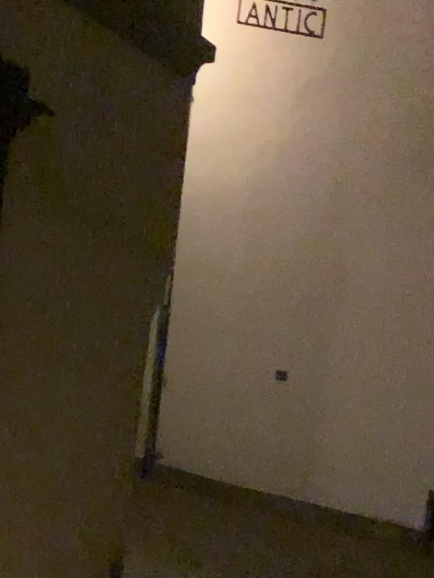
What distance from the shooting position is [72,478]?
464cm

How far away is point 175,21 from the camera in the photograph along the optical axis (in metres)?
5.08

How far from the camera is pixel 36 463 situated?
4.41m

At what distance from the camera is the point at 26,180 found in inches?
167

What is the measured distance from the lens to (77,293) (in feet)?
15.1
